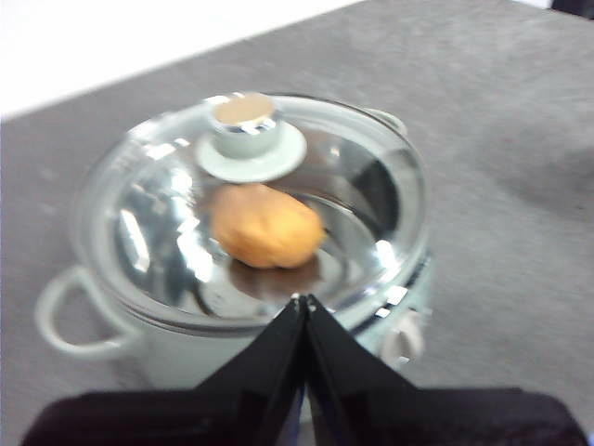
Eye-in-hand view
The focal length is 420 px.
- how wide is the orange-brown potato at pixel x=264, y=228, more than 2.7 centimeters?
[A] No
[B] Yes
- [B] Yes
- wondering how long the orange-brown potato at pixel x=264, y=228 is
[A] 27 centimeters
[B] 6 centimeters
[C] 9 centimeters
[D] 16 centimeters
- [C] 9 centimeters
- Please tell me the depth of the orange-brown potato at pixel x=264, y=228 as seen from the camera.
[A] 33 centimeters
[B] 83 centimeters
[C] 133 centimeters
[D] 52 centimeters
- [A] 33 centimeters
